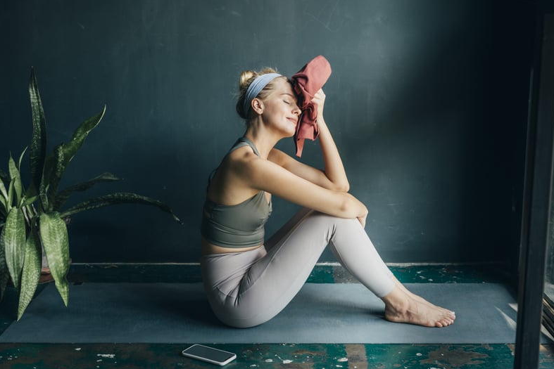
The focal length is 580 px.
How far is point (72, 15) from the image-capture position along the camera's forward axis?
3147mm

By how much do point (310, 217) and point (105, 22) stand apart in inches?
64.6

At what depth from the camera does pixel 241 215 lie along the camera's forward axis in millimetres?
2451

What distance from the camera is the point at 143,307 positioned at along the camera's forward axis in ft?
9.16

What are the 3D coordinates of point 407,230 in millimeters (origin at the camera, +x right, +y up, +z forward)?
(757, -266, 3386)

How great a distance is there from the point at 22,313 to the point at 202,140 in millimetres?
1292

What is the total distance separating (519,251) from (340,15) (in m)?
1.59

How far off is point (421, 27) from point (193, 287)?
186cm

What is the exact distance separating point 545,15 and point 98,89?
2.37m

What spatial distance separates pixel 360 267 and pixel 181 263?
1336 mm

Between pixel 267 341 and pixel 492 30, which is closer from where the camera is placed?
pixel 267 341

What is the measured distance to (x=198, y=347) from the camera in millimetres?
2380

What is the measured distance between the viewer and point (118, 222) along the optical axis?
339 cm

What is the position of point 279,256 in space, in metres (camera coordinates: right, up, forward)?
(0.01, -0.30, 2.42)

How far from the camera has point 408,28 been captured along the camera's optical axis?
3159 millimetres

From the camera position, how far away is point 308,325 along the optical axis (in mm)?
2592

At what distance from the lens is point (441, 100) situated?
3.25m

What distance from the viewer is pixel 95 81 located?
10.6 feet

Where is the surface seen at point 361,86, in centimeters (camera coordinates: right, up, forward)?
(47, 54, 323)

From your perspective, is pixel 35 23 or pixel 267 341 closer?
pixel 267 341

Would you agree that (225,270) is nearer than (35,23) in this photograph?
Yes
